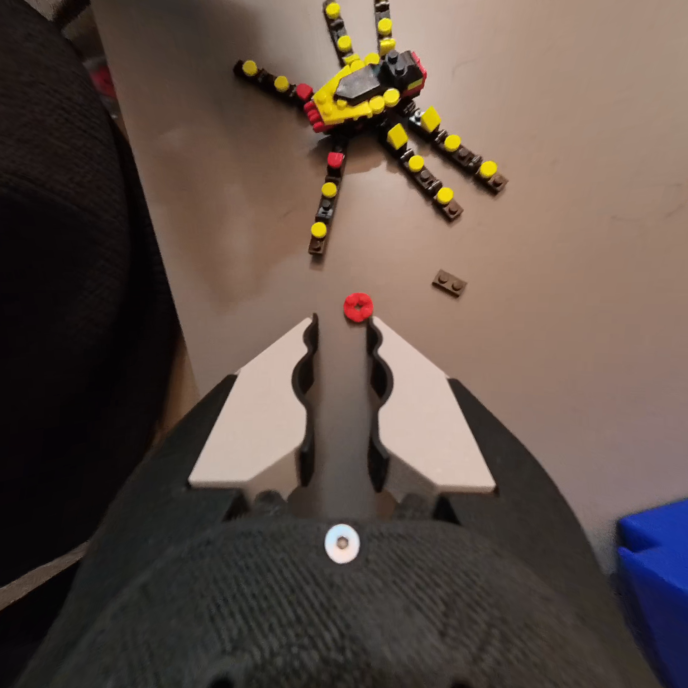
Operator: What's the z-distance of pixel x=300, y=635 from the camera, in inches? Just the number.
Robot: 1.6
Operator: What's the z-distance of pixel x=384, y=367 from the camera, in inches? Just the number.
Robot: 3.9
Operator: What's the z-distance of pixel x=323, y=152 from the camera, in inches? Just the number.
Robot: 6.7
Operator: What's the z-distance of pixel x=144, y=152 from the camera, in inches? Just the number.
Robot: 7.2
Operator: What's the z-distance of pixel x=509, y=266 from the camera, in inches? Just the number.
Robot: 6.0
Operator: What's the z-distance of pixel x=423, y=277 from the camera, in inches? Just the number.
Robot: 6.2
